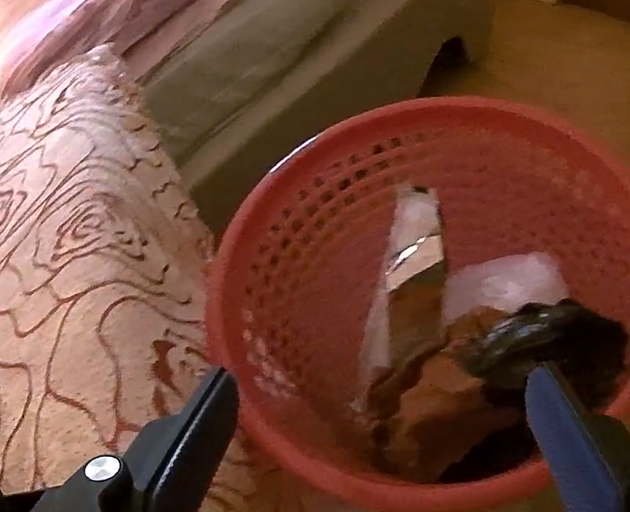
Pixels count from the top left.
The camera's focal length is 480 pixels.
Can you tell how far the spot at pixel x=616, y=451 is from the camera? Use a full sentence.
The camera sees the spot at pixel x=616, y=451 at a depth of 7 cm.

Check the photo: how much farther is the spot at pixel x=389, y=133 than the spot at pixel x=87, y=205? Use a full sentence.
The depth offset of the spot at pixel x=389, y=133 relative to the spot at pixel x=87, y=205 is 4 cm.

Distance of the spot at pixel x=521, y=353 from the lens? Answer in a sentence.
The camera's distance to the spot at pixel x=521, y=353 comes out to 16 cm.

Under 20 cm from the camera, the spot at pixel x=458, y=297? True or false?
false

Which sits closer to the camera, the spot at pixel x=385, y=261 or the spot at pixel x=92, y=486, in this frame? Use a full sentence.
Measured from the camera, the closer of the spot at pixel x=385, y=261 and the spot at pixel x=92, y=486 is the spot at pixel x=92, y=486.

